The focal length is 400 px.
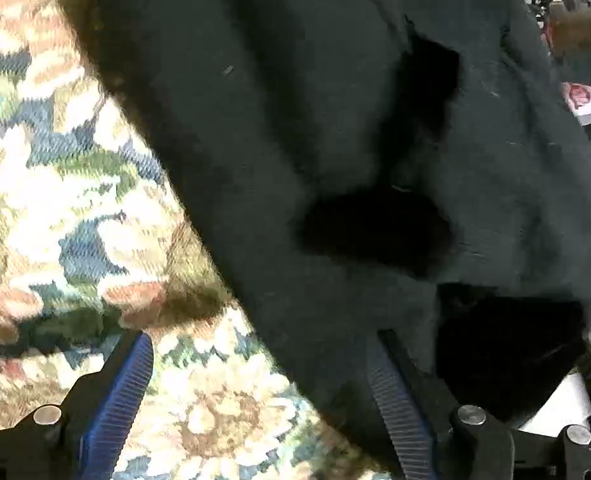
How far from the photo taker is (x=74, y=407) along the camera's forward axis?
72 mm

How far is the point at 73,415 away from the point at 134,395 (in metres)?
0.025

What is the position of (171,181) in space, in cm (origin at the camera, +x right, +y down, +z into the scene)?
(-4.3, -2.0, 13.1)

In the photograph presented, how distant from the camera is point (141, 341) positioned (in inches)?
4.08

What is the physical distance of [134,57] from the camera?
0.109 meters

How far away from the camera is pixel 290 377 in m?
0.184

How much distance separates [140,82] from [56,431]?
10.4 centimetres

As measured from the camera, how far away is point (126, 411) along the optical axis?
8.8 centimetres

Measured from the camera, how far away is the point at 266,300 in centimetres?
15.9

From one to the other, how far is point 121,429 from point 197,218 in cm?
7.8

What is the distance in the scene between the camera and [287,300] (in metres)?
0.160

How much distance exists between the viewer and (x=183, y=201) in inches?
5.31

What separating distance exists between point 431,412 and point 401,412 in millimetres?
12

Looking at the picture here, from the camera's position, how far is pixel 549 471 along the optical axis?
6.2 cm

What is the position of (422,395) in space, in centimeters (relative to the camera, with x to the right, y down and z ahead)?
(3.0, 3.6, 8.3)

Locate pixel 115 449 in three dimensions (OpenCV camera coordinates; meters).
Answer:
(-0.041, 0.050, 0.077)
